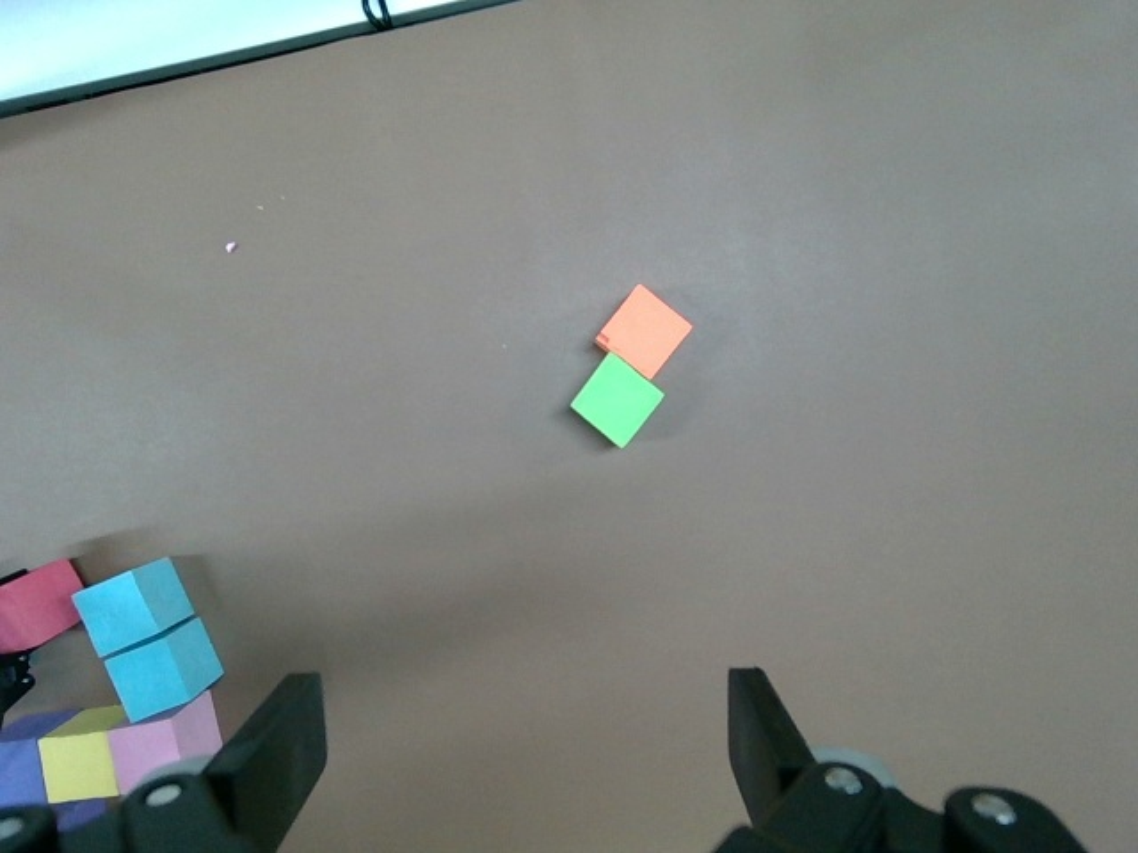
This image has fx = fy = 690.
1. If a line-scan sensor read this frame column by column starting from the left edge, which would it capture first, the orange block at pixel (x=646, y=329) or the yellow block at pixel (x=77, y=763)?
the yellow block
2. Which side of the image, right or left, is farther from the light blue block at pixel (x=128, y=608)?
right
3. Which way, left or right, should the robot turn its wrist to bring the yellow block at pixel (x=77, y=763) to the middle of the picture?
left
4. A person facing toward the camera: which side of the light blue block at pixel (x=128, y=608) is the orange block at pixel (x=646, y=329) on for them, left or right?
left
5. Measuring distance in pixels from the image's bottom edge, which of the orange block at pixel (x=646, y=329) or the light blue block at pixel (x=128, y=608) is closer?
the light blue block
